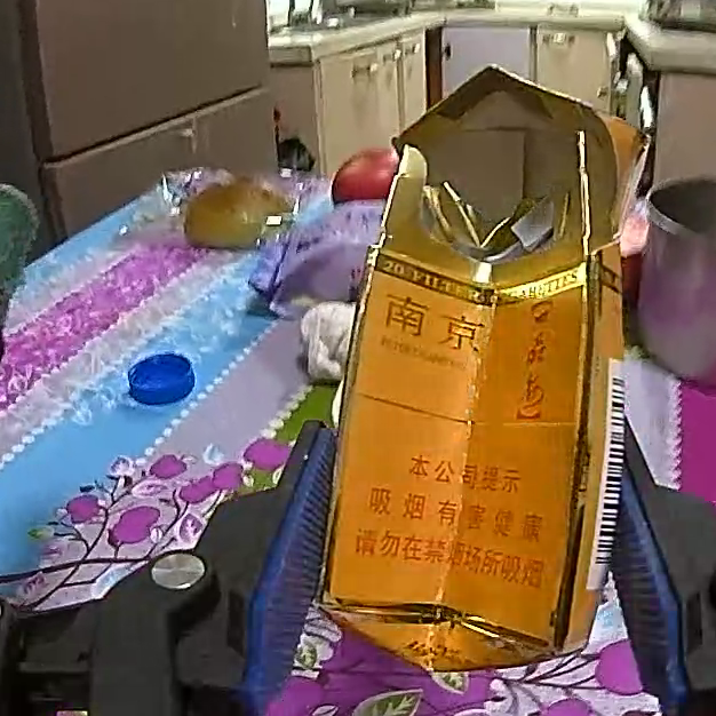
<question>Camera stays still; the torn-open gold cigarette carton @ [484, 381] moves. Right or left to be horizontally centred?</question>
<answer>Left.</answer>
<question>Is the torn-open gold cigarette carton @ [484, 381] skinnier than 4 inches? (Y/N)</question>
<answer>Y.</answer>
